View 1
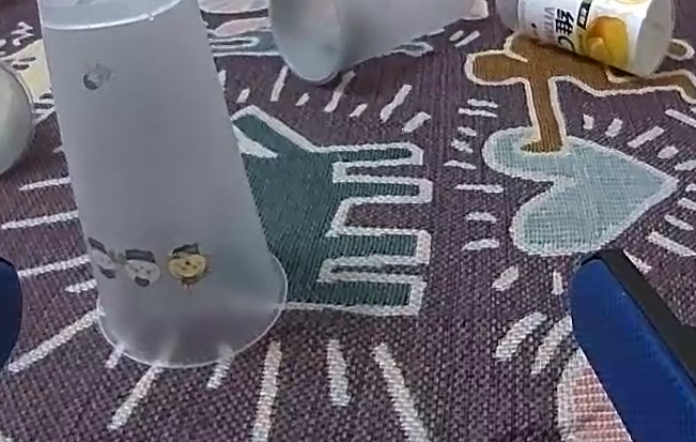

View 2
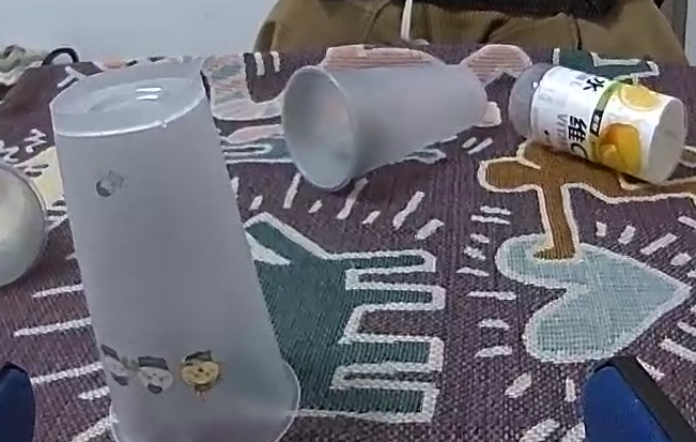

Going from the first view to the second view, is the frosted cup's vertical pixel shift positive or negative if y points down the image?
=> Positive
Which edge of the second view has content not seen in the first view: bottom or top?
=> Top
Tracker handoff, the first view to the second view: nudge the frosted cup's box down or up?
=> Down
